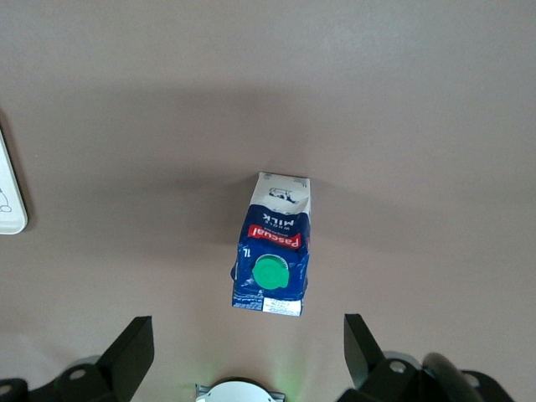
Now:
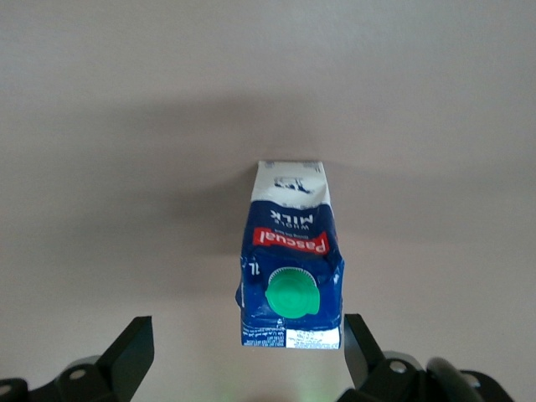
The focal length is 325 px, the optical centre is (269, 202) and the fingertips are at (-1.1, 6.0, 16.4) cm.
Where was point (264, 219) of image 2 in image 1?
[257, 218]
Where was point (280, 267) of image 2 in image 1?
[264, 253]
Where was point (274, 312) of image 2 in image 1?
[257, 284]
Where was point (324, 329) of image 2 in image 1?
[290, 300]
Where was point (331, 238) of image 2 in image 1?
[303, 238]
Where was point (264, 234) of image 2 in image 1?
[256, 230]
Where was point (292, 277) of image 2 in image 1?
[272, 261]
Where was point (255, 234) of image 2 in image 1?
[249, 229]
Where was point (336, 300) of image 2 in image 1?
[301, 280]
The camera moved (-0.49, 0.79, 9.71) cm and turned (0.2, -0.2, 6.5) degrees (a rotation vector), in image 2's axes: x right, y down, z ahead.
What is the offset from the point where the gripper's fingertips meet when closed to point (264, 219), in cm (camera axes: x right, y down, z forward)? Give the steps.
In image 1: (257, 218)
Lens distortion: small
Without the rotation = (257, 218) rotated by (-0.2, 0.2, -6.5) degrees = (260, 220)
Parallax in x = 260 - 264 = -4 px, too small to triangulate
Depth by eye ≈ 25.8 cm
Right of the camera = (x - centre x) × depth / focal length = (264 - 269) × 25.8 / 325 = -0.4 cm
Down from the camera = (y - centre y) × depth / focal length = (219 - 202) × 25.8 / 325 = 1.3 cm
Offset = (right, down, depth) - fingertips = (-0.4, 1.3, 25.8) - (-1.1, 6.0, 16.4) = (0.7, -4.7, 9.4) cm
If I closed now, would that point be between the fingertips? no
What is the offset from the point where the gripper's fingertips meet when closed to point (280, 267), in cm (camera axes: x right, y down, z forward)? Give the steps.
In image 1: (264, 253)
Lens distortion: small, but the point shifts too little to triangulate reliably
Depth by eye ≈ 21.5 cm
Right of the camera = (x - centre x) × depth / focal length = (280 - 269) × 21.5 / 325 = 0.7 cm
Down from the camera = (y - centre y) × depth / focal length = (267 - 202) × 21.5 / 325 = 4.3 cm
Offset = (right, down, depth) - fingertips = (0.7, 4.3, 21.5) - (-1.1, 6.0, 16.4) = (1.8, -1.7, 5.1) cm
If I closed now, would that point be between the fingertips? no
